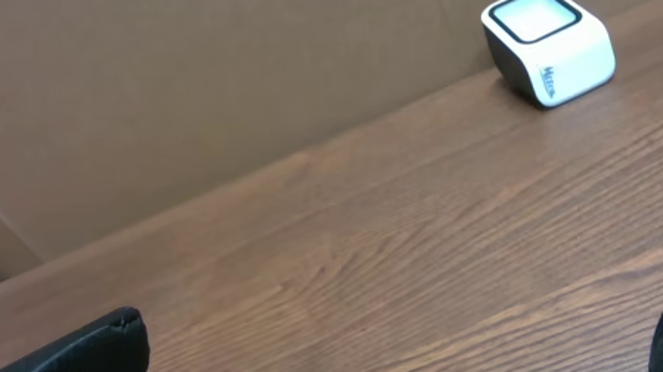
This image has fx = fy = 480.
teleop check: sideways distance from claw to the scanner in inches? Round it. Don't use digits.
Six inches right.
If we only count the gripper's forward direction, how far is the scanner from the fingertips in inches? Round it. Don't use digits.
Sixteen inches.
